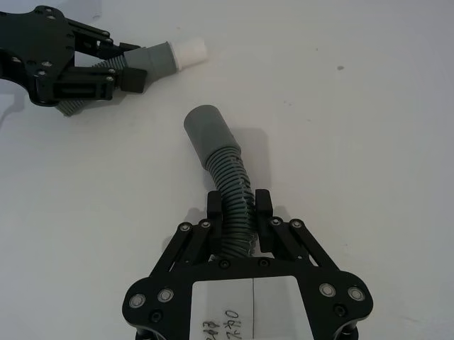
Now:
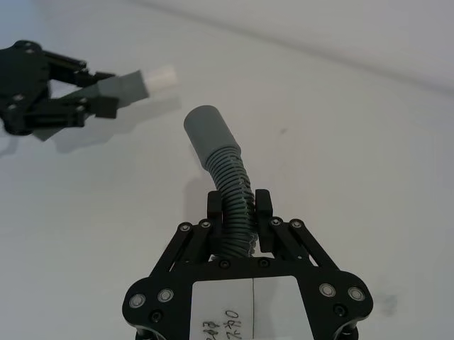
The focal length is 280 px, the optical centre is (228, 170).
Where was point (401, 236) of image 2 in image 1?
out of view
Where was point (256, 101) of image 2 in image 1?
[288, 46]
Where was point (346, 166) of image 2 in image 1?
[399, 123]
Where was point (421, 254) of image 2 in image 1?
out of view
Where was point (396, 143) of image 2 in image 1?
out of view
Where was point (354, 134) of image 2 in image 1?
[409, 85]
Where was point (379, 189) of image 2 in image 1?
[440, 151]
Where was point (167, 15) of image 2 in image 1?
out of view
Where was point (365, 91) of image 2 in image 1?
[425, 31]
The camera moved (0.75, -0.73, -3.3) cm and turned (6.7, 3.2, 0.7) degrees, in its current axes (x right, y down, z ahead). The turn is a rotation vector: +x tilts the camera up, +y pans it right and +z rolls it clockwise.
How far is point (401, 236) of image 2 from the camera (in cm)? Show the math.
Same point in image 1: out of view, so can't triangulate
Depth by eye ≈ 19.5 cm
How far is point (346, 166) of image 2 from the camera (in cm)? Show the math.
Same point in image 1: (399, 123)
Lens distortion: small
Without the rotation = (399, 123) rotated by (-6.7, -3.2, -0.7) degrees = (376, 155)
Disparity in x = 376 − 346 = 30 px
Pixels from centre = 376 − 228 = 148 px
Depth = (focal length × move right − pixels from centre × move ahead) ÷ disparity = (280 × 0.75 − 148 × (-3.3)) ÷ 30 = (210 − (-488.4)) ÷ 30 = 698.4 ÷ 30 = 23.3 cm
